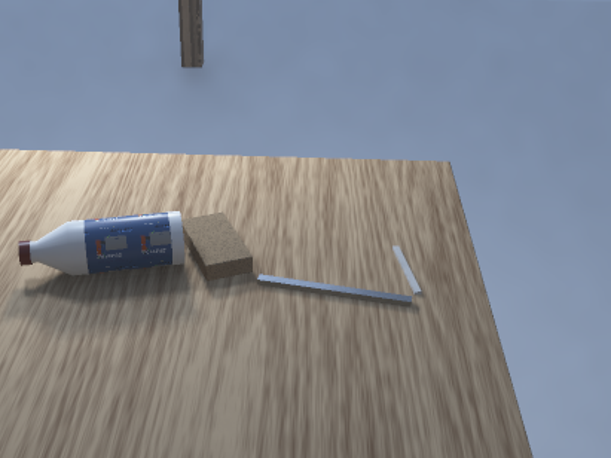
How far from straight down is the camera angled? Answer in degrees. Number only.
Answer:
59
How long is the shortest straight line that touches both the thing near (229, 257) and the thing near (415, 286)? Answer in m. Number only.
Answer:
0.186
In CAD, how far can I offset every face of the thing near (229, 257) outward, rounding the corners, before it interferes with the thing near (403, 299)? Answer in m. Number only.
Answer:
0.018
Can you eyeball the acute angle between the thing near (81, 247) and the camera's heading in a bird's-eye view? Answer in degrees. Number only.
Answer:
76
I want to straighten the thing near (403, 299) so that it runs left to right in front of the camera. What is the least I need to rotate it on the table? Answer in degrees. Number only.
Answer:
13
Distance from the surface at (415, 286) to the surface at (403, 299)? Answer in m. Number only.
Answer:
0.038
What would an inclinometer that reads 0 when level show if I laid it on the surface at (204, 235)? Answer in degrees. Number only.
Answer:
0
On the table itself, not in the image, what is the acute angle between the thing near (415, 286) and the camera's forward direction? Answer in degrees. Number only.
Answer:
11
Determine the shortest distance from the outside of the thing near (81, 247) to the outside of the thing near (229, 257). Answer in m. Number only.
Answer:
0.009
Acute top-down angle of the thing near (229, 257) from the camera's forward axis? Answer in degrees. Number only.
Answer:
23
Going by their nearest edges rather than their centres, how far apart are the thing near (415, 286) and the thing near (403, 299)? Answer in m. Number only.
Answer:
0.015
